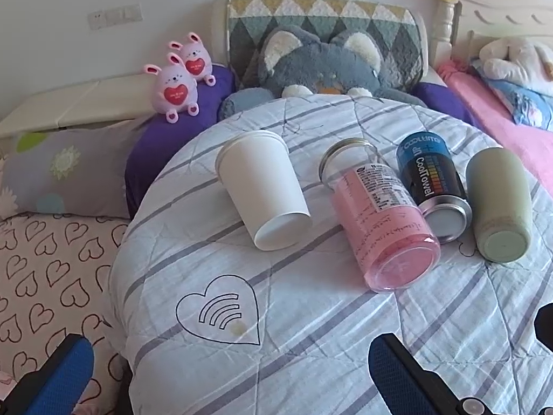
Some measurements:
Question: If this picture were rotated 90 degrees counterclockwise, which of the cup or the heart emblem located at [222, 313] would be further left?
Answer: the cup

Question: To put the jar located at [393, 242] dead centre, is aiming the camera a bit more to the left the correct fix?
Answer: no

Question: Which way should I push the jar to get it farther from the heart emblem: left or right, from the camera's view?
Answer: right

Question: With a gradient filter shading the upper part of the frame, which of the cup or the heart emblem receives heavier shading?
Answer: the cup

